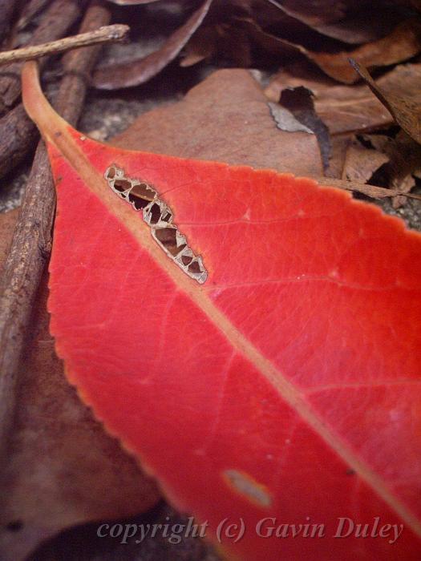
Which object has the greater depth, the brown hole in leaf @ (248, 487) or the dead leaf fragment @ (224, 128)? The dead leaf fragment
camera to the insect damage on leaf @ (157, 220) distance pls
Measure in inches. 4.6 in
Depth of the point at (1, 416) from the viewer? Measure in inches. 4.1 in
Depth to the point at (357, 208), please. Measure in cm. 10.7 cm
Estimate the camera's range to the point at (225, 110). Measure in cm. 14.5 cm
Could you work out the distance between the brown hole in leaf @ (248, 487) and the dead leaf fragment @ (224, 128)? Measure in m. 0.072 m
